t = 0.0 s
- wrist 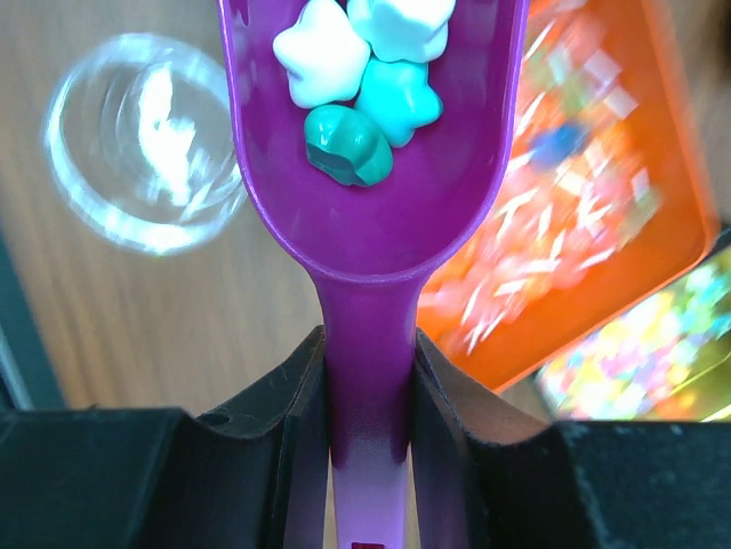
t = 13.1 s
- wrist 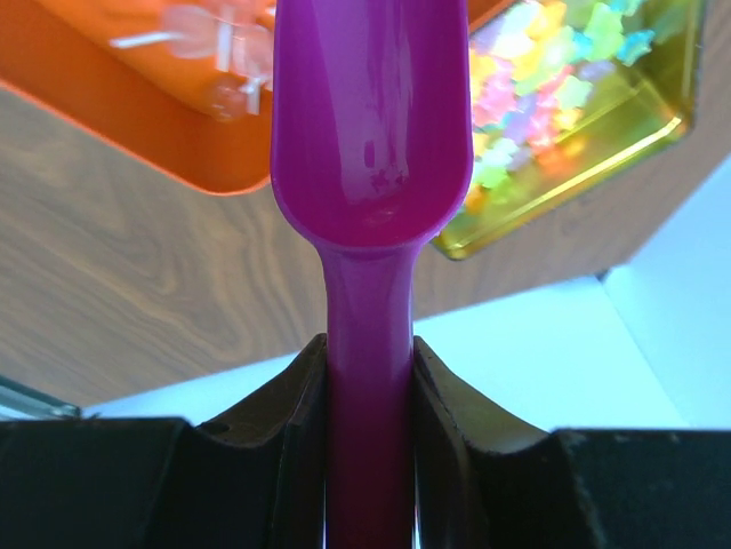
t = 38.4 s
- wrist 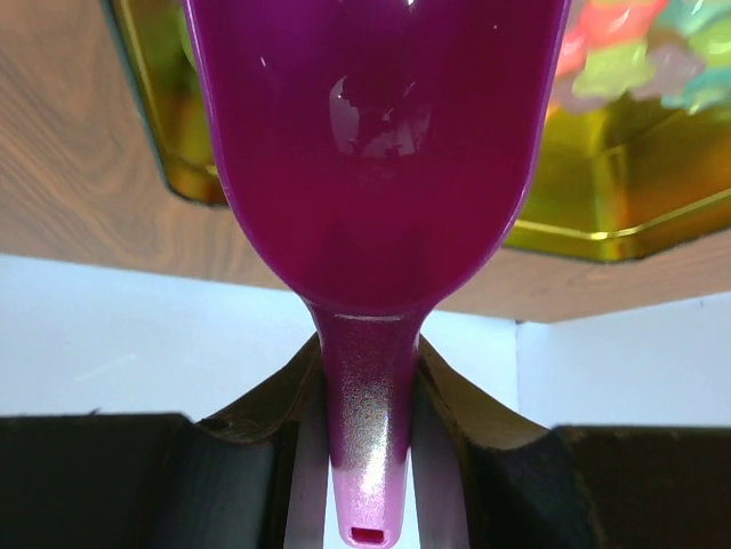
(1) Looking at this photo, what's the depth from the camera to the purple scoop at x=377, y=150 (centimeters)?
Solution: 8.3 centimetres.
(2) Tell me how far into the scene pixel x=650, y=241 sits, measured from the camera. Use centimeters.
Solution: 16.4 centimetres.
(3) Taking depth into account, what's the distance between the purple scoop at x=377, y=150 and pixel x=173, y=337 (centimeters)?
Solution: 47.2 centimetres.
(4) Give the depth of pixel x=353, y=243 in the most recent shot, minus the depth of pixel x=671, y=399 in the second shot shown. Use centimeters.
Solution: -48.4 centimetres.
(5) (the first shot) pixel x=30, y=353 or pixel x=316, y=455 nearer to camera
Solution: Pixel x=316, y=455.
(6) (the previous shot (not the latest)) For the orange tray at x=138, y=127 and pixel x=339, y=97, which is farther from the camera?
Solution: The orange tray at x=138, y=127.
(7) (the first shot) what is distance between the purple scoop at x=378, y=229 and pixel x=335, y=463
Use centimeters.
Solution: 6.2 centimetres.
